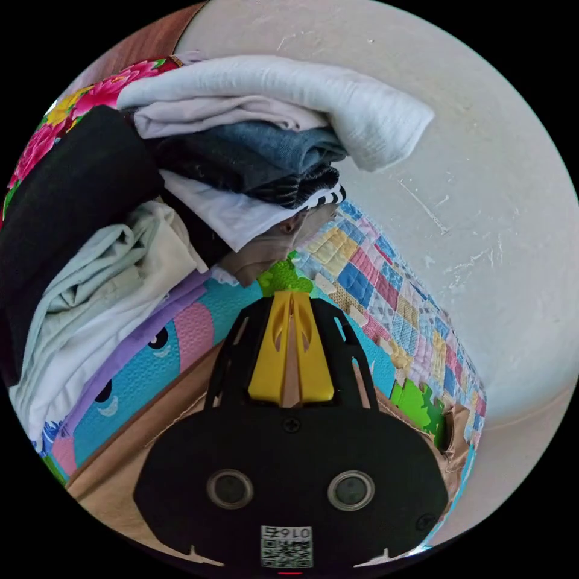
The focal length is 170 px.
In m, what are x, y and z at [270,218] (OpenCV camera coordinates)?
(-0.025, -0.084, 0.177)

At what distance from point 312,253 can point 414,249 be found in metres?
0.341

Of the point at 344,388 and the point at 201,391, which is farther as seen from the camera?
the point at 201,391

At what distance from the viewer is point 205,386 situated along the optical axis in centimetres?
15.0

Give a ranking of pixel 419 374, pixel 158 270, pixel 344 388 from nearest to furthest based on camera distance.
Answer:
pixel 344 388, pixel 158 270, pixel 419 374

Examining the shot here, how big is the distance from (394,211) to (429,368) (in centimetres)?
41.6

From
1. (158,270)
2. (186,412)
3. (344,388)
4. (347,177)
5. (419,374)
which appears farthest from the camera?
(347,177)

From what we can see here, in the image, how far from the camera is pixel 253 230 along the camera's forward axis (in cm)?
16.4

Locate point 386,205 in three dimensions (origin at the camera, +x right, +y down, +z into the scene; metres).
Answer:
(0.259, -0.242, 0.390)

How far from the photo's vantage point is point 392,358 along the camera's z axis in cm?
27.0

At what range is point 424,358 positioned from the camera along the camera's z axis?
312 mm

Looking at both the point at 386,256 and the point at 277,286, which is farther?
the point at 386,256

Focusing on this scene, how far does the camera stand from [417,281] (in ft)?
1.494

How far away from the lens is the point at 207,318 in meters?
0.181

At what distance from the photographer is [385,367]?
0.831ft

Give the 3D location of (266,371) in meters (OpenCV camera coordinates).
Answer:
(-0.011, 0.033, 0.067)

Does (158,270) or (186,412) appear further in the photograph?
(186,412)

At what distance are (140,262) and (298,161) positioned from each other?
0.443ft

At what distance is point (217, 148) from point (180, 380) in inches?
8.75

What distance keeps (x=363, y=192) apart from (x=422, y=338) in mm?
417

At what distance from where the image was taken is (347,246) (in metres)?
0.376

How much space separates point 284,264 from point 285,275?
2.2 cm

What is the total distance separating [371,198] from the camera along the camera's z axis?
15.69 inches
